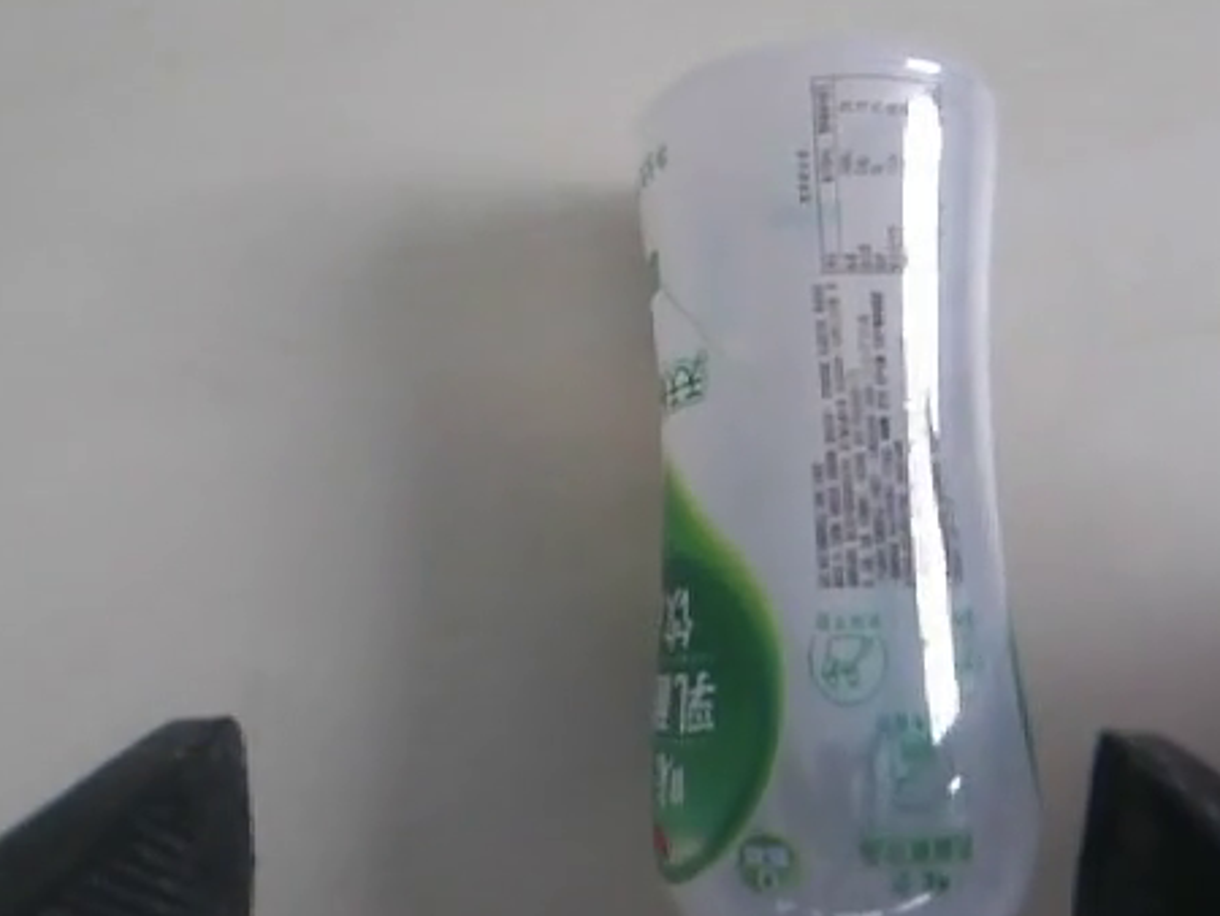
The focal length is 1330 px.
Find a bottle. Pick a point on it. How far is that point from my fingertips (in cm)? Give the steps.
Where the fingertips would meet: pixel (689, 824), depth ≈ 12.0 cm
Bottle: pixel (841, 733), depth ≈ 19.2 cm
Forward = object depth - fingertip depth = 19.2 - 12.0 = 7.2 cm
Right of the fingertips ≈ 2.3 cm
Down from the fingertips ≈ 0.6 cm
Distance = sqrt(forward^2 + right^2 + down^2) = sqrt(7.2^2 + 2.3^2 + 0.6^2) = 7.6 cm
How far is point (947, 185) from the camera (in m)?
0.211
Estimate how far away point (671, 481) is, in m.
0.210
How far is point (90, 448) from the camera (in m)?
0.244
